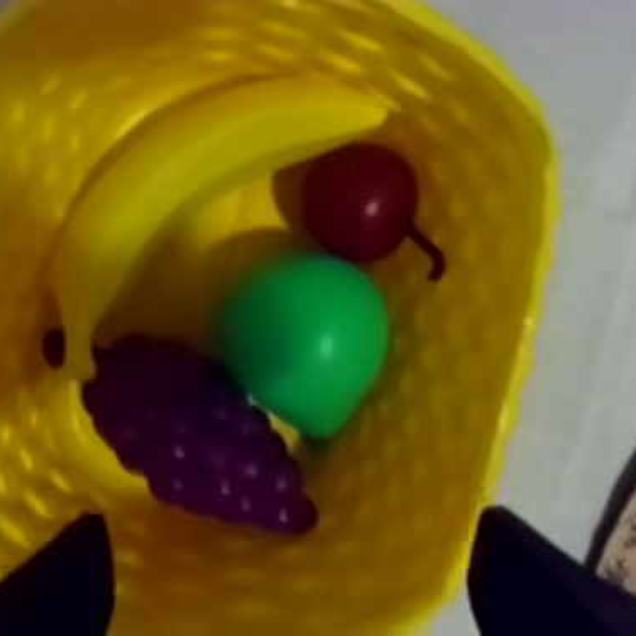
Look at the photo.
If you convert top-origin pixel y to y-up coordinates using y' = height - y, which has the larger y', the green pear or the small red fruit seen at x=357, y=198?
the small red fruit
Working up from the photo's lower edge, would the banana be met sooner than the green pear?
no
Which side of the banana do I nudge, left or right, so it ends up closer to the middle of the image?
left
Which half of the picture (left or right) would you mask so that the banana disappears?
left
